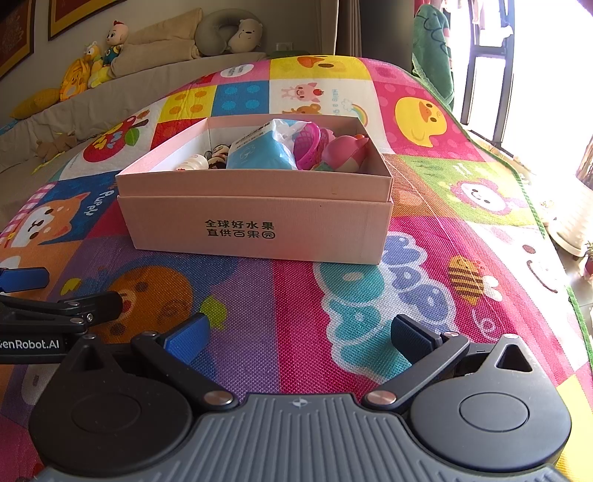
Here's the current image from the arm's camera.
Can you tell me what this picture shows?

A black robot gripper faces an open pink box of assorted items on a colorful cartoon-patterned mat, with a sofa and plush toys in the background.

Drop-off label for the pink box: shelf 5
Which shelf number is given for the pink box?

The pink box should go on shelf 5.

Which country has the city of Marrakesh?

Marrakesh is in Morocco.

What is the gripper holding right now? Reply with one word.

Nothing

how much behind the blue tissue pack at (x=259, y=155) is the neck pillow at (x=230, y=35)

703 mm

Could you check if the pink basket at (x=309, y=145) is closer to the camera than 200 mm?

no

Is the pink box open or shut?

The pink box is open at the top.

